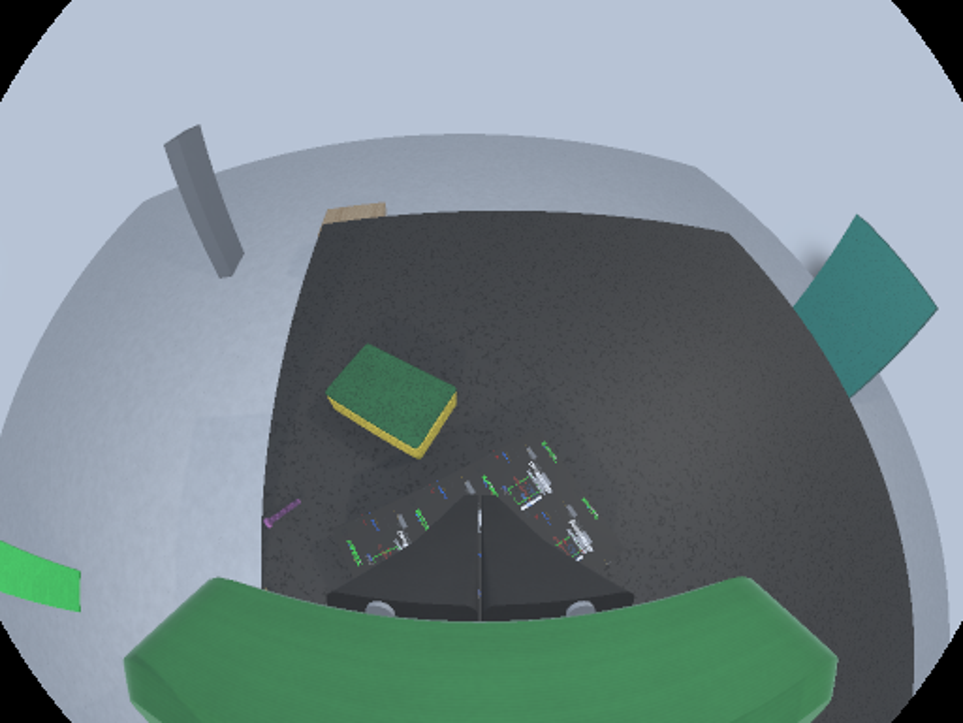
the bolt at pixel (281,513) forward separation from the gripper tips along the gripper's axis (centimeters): 13.5
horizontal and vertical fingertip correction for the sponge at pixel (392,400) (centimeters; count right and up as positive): [-8.4, 0.6]
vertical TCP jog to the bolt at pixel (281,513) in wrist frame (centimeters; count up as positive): -9.8
